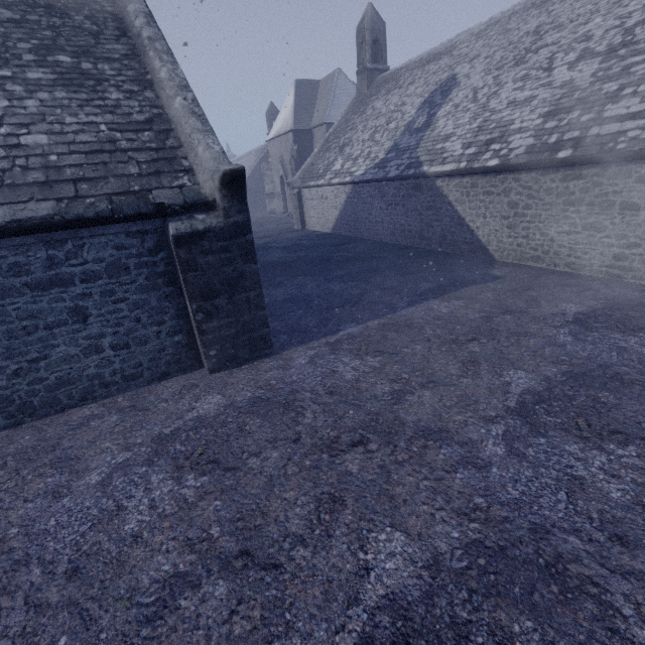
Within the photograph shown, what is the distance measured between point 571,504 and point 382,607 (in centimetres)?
200

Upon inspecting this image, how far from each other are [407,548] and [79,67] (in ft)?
28.5

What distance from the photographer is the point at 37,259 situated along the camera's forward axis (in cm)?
446

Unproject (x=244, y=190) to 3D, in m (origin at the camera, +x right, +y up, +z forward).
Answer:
(-1.22, 2.05, 5.04)

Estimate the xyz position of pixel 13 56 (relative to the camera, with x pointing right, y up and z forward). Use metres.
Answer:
(-5.18, 4.45, 5.41)

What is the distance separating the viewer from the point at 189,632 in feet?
7.86

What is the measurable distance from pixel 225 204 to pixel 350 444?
3945 millimetres

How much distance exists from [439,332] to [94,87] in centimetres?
763

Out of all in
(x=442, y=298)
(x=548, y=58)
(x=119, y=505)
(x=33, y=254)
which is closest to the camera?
(x=119, y=505)

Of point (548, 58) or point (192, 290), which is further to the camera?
point (548, 58)

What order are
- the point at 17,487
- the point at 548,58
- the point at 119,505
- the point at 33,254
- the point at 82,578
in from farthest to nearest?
the point at 548,58, the point at 33,254, the point at 17,487, the point at 119,505, the point at 82,578

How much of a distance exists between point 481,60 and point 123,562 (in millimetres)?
18990

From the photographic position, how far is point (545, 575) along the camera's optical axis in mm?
2498

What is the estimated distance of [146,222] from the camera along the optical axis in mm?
4949

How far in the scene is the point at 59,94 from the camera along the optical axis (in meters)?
5.30

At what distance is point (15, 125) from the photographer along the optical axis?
4.80m

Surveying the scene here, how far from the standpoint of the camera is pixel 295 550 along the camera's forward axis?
112 inches

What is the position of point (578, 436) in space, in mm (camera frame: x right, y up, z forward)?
(2939, -1311, 3695)

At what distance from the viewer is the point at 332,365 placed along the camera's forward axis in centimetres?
568

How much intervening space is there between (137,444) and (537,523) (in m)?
4.62

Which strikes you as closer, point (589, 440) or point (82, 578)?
point (82, 578)

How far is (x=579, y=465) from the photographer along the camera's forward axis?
3.36 meters

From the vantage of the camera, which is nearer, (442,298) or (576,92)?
(442,298)
